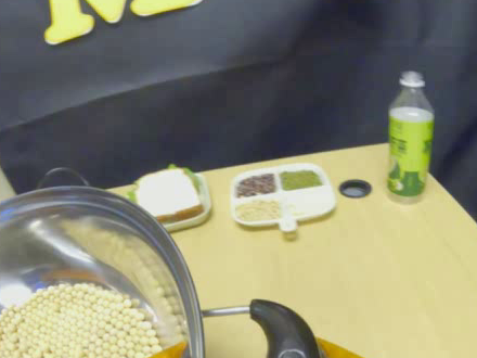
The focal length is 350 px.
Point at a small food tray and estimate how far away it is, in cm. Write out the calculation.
Pixel: (266, 204)
Edge pixels: (230, 207), (333, 190)
Size in pixels = sqrt((333 - 230)**2 + (207 - 190)**2) = 104 px
True size ~ 16.7 cm
Distance = focal length * true size / size in pixels = 350 * 16.7 / 104 = 56.2 cm
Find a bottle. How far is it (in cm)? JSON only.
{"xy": [410, 112], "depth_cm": 41.7}
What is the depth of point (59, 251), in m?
0.232
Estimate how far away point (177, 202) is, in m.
0.557
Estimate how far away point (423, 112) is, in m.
0.413
